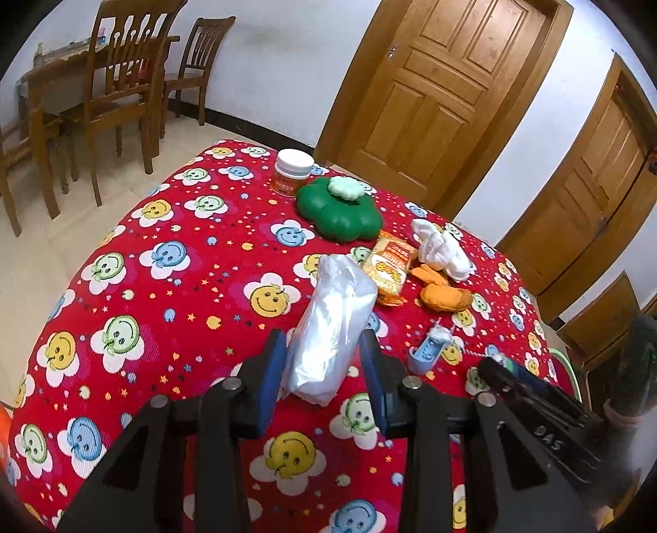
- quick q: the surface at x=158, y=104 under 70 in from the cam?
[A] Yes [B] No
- A
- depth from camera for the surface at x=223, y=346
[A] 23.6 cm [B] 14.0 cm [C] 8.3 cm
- B
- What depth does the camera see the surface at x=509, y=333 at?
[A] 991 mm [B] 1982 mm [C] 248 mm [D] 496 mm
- C
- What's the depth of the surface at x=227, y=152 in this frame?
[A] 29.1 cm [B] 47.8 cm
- A
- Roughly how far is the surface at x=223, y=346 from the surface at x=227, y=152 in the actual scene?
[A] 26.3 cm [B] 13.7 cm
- A
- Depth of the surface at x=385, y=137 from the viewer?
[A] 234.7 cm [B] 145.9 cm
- B
